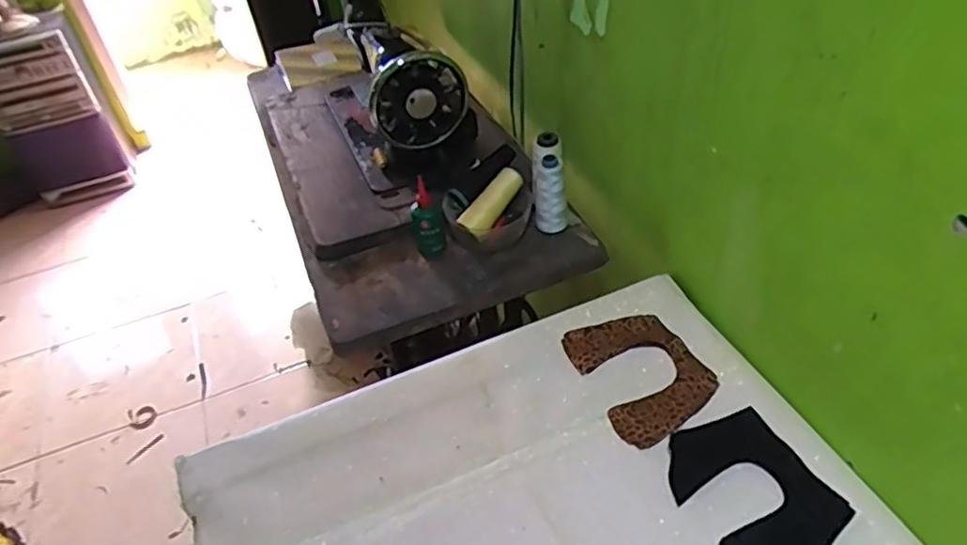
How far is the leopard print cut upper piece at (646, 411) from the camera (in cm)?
73.8
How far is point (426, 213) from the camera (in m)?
0.89
